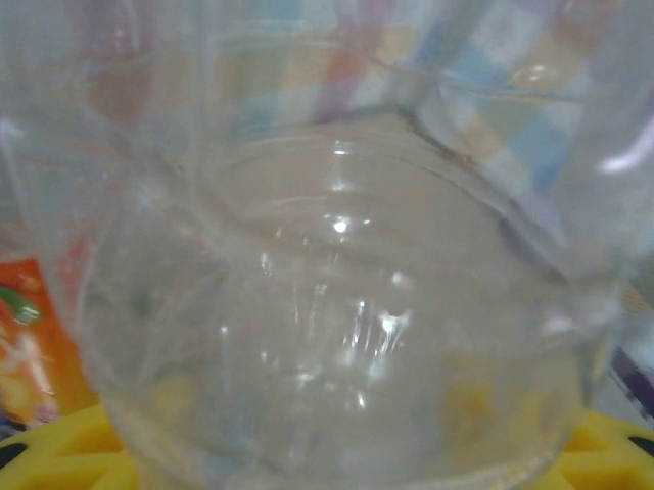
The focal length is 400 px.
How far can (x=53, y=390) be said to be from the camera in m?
0.21

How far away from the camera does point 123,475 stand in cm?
5.5

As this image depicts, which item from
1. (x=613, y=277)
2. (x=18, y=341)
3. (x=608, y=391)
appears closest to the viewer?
(x=18, y=341)

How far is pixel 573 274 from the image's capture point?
369mm

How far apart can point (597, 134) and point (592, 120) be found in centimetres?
1.4

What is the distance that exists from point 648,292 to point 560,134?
0.40 m

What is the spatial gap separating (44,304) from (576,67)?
1.591 feet

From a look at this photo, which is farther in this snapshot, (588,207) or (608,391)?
(608,391)

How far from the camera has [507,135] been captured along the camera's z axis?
393mm

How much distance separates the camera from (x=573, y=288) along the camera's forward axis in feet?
1.20

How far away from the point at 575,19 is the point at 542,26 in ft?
0.11

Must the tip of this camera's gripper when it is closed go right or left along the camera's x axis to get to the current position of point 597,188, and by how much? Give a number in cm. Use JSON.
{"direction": "right", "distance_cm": 26.0}

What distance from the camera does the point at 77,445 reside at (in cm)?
6.4

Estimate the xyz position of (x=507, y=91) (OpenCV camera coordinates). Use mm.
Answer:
(185, -154, 394)

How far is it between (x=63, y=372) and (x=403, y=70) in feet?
1.23

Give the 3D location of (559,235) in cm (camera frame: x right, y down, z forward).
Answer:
(22.4, -1.0, 37.5)

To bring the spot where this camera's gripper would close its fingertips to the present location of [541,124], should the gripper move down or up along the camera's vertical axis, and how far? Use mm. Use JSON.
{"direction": "up", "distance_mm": 156}

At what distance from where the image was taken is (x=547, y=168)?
0.39 m

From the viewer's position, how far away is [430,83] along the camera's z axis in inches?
15.74

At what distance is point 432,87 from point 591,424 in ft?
1.28

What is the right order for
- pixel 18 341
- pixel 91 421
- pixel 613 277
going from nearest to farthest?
pixel 91 421
pixel 18 341
pixel 613 277

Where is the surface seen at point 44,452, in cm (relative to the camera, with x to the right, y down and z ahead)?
(-4.2, 3.1, 6.0)

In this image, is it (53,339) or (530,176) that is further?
(530,176)

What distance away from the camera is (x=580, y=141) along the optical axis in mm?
386

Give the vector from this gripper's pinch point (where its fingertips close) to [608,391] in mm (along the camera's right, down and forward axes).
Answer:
(446, 191, 524)

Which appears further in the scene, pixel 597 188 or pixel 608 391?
pixel 608 391

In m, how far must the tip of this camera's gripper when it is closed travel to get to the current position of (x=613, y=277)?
0.39
